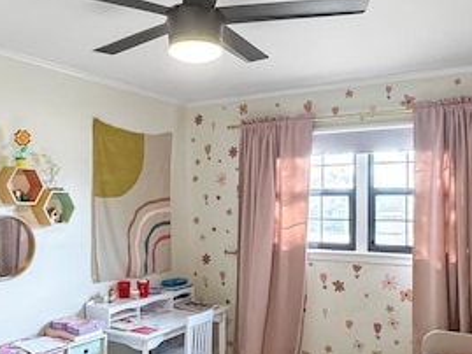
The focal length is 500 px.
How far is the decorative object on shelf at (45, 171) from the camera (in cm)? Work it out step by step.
Opposite edges: (37, 151), (58, 185)
Physical size ≈ 25.8 cm
Apparent size = sqrt((58 - 37)^2 + (185 - 151)^2) = 40 px
Depth = focal length * physical size / apparent size = 500 * 25.8 / 40 = 322.5 cm
